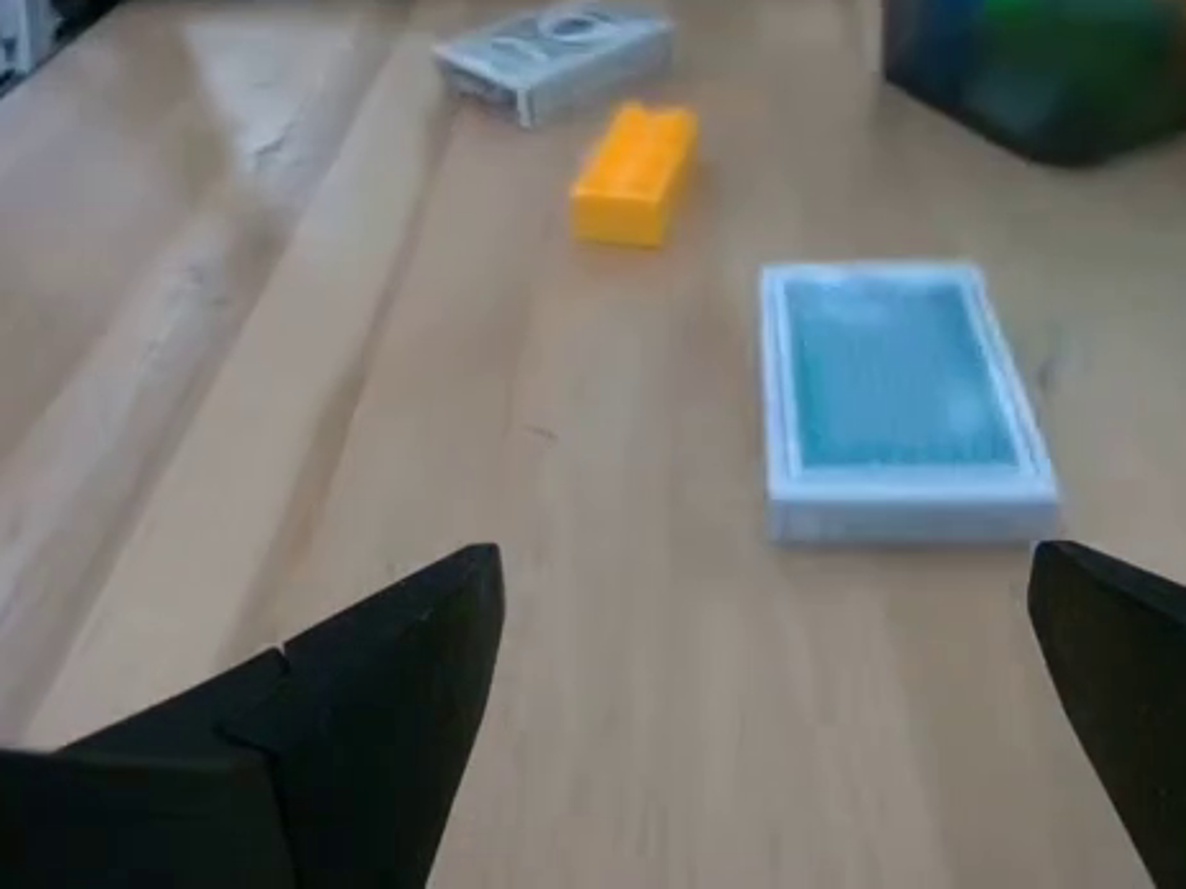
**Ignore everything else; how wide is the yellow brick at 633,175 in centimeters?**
About 3.4 centimeters.

